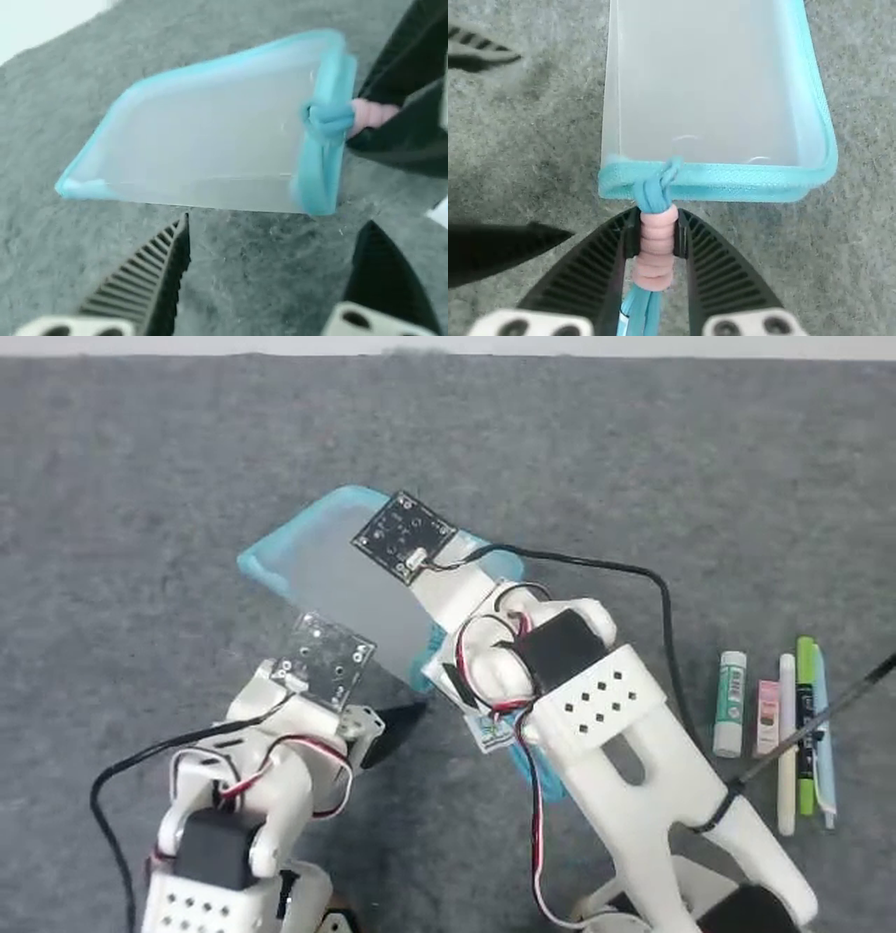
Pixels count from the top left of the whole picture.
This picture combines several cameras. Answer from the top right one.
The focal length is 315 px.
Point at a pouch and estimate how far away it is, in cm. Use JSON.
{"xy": [707, 85], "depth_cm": 23.8}
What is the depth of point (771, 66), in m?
0.246
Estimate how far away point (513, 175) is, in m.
0.216
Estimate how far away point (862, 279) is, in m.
0.251
